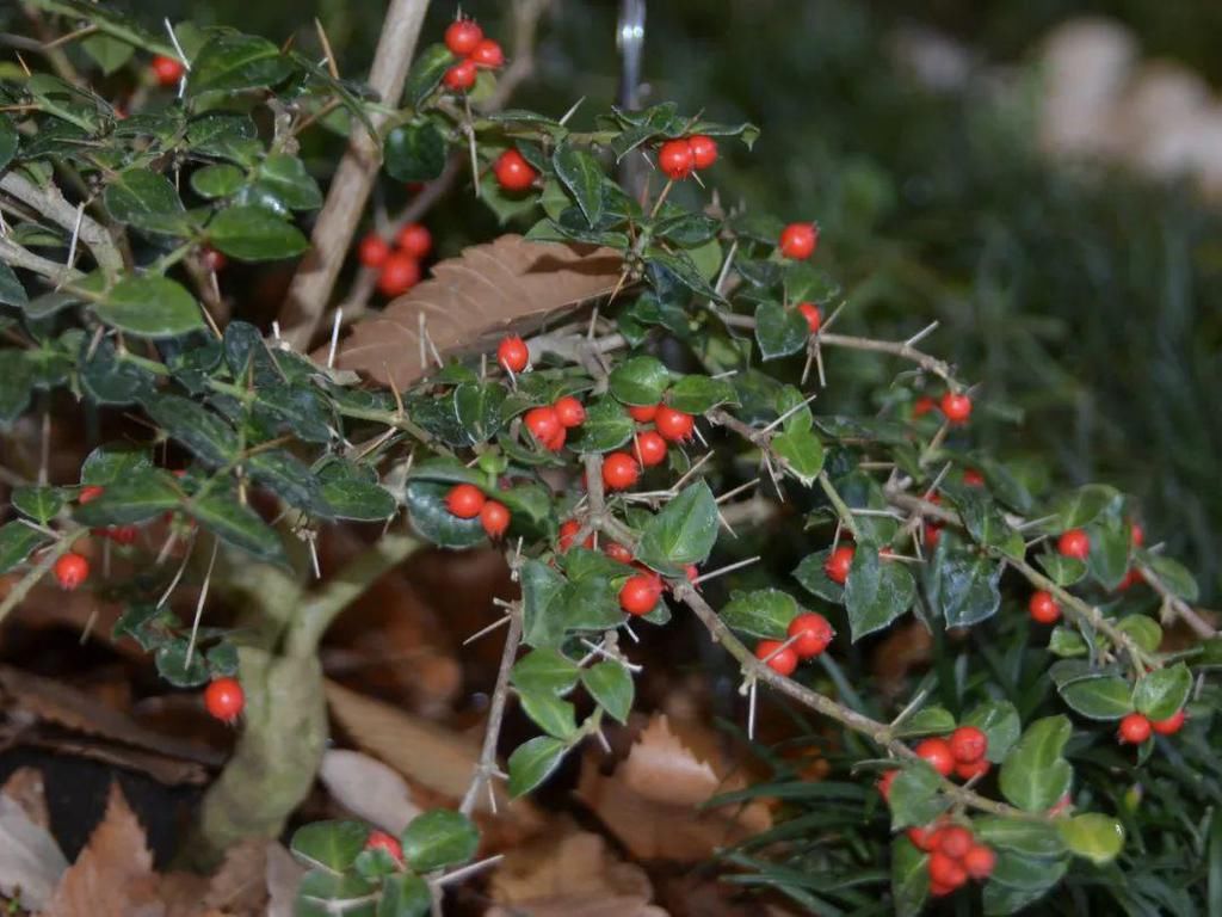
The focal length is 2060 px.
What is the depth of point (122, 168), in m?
0.29
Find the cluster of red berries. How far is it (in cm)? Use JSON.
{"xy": [796, 644], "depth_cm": 29.7}
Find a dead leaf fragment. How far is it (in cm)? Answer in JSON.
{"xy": [479, 303], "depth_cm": 31.7}
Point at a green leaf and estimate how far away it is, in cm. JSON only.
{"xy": [149, 307], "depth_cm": 26.5}
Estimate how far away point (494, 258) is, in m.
0.32
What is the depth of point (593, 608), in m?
0.28
